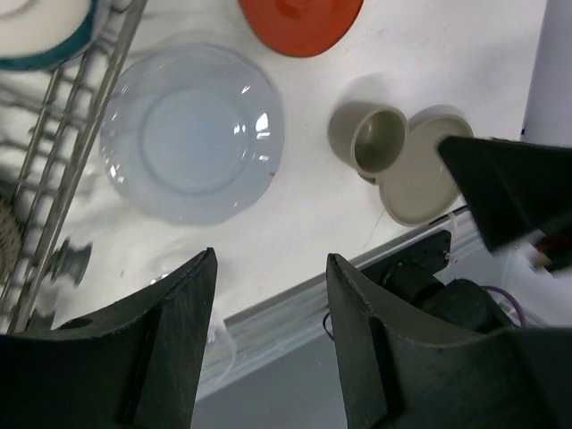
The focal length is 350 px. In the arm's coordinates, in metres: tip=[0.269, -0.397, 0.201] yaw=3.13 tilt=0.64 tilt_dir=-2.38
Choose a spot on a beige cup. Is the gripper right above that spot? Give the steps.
Beige cup: at (374, 147)
Where the gripper would land: (180, 154)
Offset right in the picture ≈ 0.192 m
Offset up in the picture ≈ -0.012 m
Picture right, in the arm's axes = (cos(yaw), sin(yaw)) = (cos(3.13), sin(3.13)) = (-1.000, 0.012)
Picture up, in the arm's axes = (-sin(yaw), cos(yaw)) = (-0.012, -1.000)
Move = offset right * picture right + offset up * picture up = 0.192 * (-1.000, 0.012) + (-0.012) * (-0.012, -1.000) = (-0.192, 0.014) m
Goal = tip + move = (0.269, -0.397) + (-0.192, 0.014) = (0.077, -0.383) m
Length of the move = sqrt((-0.192)^2 + 0.014^2) = 0.193 m
Lined up (within 0.02 m)? 0.193 >= 0.02, so no
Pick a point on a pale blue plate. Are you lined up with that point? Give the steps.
Pale blue plate: at (193, 124)
Where the gripper would land: (180, 154)
Offset right in the picture ≈ 0.014 m
Offset up in the picture ≈ 0.023 m
Picture right, in the arm's axes = (cos(yaw), sin(yaw)) = (cos(3.13), sin(3.13)) = (-1.000, 0.012)
Picture up, in the arm's axes = (-sin(yaw), cos(yaw)) = (-0.012, -1.000)
Move = offset right * picture right + offset up * picture up = 0.014 * (-1.000, 0.012) + 0.023 * (-0.012, -1.000) = (-0.014, -0.023) m
Goal = tip + move = (0.269, -0.397) + (-0.014, -0.023) = (0.255, -0.420) m
Length of the move = sqrt((-0.014)^2 + (-0.023)^2) = 0.027 m
Lined up (within 0.02 m)? 0.027 >= 0.02, so no
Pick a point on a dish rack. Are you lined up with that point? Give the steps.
Dish rack: at (40, 196)
Where the gripper would land: (180, 154)
Offset right in the picture ≈ -0.107 m
Offset up in the picture ≈ -0.021 m
Picture right, in the arm's axes = (cos(yaw), sin(yaw)) = (cos(3.13), sin(3.13)) = (-1.000, 0.012)
Picture up, in the arm's axes = (-sin(yaw), cos(yaw)) = (-0.012, -1.000)
Move = offset right * picture right + offset up * picture up = -0.107 * (-1.000, 0.012) + (-0.021) * (-0.012, -1.000) = (0.107, 0.020) m
Goal = tip + move = (0.269, -0.397) + (0.107, 0.020) = (0.376, -0.377) m
Length of the move = sqrt(0.107^2 + 0.020^2) = 0.109 m
Lined up (within 0.02 m)? 0.109 >= 0.02, so no
